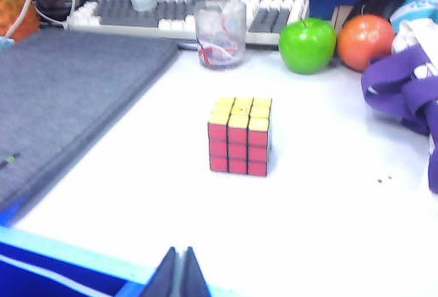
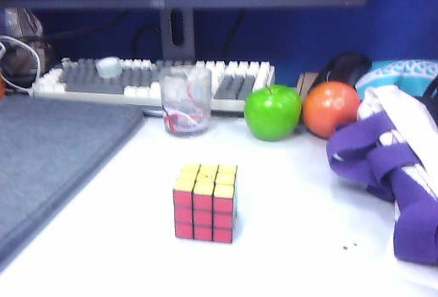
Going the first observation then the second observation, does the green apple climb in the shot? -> no
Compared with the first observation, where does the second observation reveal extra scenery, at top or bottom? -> top
